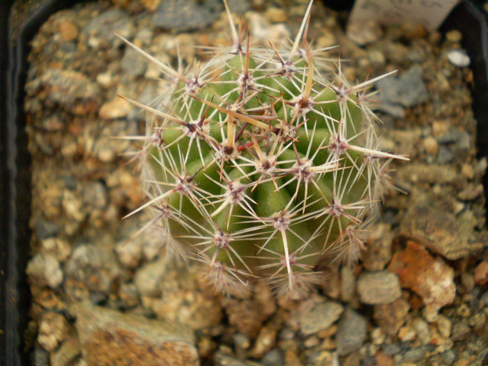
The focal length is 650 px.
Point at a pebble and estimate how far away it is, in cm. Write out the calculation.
Location: (131, 339)
Endpoints: (77, 328), (196, 351)
Apparent size = sqrt((196 - 77)^2 + (351 - 328)^2) = 121 px
Real size: about 1.7 cm
Depth = focal length * real size / apparent size = 650 * 1.7 / 121 = 9.1 cm
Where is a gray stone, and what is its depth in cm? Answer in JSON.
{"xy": [93, 268], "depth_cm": 9.9}
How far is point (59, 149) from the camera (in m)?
0.106
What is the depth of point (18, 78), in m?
0.107
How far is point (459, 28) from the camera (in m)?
0.106
